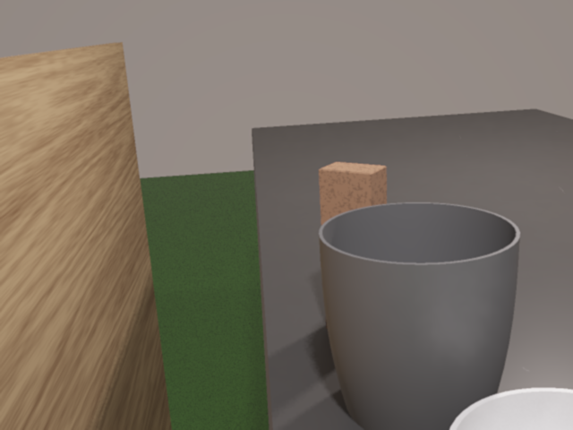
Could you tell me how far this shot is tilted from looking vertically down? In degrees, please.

73°.

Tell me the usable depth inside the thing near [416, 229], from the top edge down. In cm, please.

9.6cm.

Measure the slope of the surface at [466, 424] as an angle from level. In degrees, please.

86°.

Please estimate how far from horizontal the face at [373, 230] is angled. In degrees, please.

89°.

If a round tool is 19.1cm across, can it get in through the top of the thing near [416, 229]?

Nope.

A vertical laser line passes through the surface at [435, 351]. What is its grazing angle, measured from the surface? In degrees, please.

4°.

